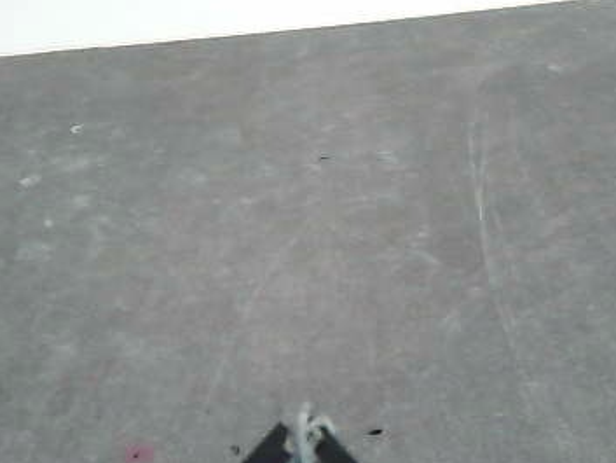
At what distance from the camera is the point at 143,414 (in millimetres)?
304

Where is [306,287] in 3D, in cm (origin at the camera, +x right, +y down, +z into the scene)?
(-0.1, 2.7, 37.3)

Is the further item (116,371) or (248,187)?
(248,187)

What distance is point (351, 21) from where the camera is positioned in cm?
74.1

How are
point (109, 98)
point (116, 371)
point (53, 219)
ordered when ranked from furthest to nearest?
point (109, 98) → point (53, 219) → point (116, 371)

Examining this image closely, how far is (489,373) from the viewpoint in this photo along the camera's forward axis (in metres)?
0.31

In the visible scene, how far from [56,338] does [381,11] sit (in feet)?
1.62

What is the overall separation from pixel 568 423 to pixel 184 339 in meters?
0.16

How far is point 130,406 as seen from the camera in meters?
0.31

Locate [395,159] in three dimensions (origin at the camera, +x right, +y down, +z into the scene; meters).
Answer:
(0.054, -0.044, 0.487)

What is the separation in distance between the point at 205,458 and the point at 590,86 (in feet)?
1.36

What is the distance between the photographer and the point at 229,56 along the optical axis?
0.69 m

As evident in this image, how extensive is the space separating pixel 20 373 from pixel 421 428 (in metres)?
0.17

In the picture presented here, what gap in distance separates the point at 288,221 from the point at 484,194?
4.34 inches

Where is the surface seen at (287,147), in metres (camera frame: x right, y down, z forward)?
(-0.014, -0.054, 0.514)

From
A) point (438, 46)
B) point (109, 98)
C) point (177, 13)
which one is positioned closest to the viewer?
point (109, 98)

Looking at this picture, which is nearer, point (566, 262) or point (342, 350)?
point (342, 350)

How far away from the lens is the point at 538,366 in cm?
31.4

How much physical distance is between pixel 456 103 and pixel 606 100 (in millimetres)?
100

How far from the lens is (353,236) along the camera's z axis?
41.1 centimetres

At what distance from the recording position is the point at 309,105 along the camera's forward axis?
0.57 meters

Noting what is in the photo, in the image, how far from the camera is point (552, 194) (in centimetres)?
43.6

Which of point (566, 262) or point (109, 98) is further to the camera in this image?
point (109, 98)
